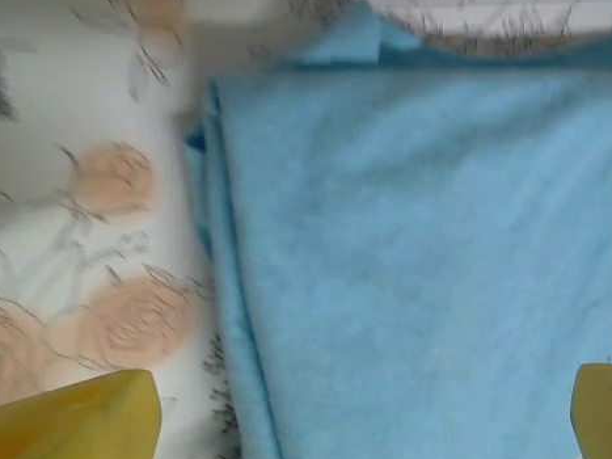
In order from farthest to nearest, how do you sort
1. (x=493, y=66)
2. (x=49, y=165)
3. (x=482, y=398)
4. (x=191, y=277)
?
1. (x=482, y=398)
2. (x=493, y=66)
3. (x=191, y=277)
4. (x=49, y=165)

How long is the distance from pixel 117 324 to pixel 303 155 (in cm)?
6.7

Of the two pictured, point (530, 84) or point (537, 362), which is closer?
point (530, 84)

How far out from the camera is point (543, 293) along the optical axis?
0.646ft

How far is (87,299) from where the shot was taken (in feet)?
0.443

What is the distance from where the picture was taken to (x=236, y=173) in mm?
122

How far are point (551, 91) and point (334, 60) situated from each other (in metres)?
0.081

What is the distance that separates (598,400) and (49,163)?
12.2cm

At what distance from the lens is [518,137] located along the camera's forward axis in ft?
0.531

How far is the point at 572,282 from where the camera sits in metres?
0.205

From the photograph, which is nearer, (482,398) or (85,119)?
(85,119)

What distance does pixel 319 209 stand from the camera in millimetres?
133

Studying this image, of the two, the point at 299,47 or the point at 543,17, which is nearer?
the point at 299,47

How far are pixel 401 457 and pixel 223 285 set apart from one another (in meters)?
0.091

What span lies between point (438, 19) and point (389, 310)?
0.094 metres

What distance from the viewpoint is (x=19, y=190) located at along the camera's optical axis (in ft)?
0.396

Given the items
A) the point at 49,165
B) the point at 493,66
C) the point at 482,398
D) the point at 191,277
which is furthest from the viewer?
the point at 482,398

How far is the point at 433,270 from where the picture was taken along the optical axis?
160 millimetres

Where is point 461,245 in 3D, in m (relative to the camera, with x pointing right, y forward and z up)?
(0.051, 0.165, -0.005)

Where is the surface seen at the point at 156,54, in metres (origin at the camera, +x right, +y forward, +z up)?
(-0.036, 0.124, 0.042)

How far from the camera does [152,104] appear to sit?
12.8cm

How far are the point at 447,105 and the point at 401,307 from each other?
0.063 metres

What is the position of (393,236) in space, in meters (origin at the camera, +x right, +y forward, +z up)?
(0.026, 0.148, -0.002)
